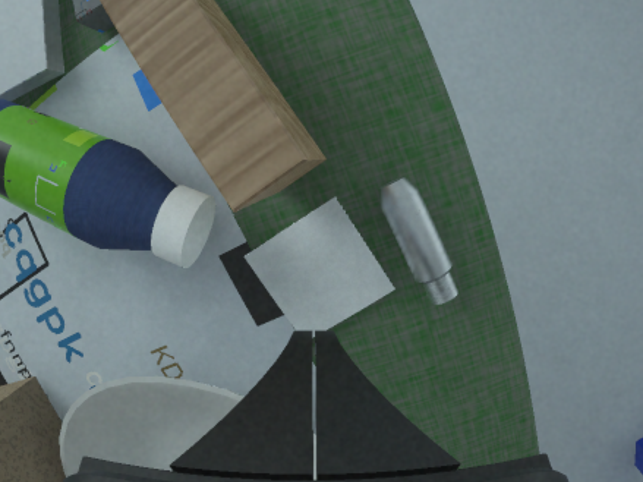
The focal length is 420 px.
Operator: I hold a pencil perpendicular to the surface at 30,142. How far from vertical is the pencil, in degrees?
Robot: 34°
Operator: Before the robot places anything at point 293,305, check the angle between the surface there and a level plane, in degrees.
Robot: 0°
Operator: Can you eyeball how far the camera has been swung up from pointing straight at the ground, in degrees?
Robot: 12°
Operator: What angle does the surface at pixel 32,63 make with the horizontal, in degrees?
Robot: 0°
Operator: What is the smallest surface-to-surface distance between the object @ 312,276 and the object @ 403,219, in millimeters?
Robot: 10 millimetres
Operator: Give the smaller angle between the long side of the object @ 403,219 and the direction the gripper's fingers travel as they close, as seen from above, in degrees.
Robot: 63°
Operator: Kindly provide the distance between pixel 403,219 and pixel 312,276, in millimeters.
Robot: 47 millimetres
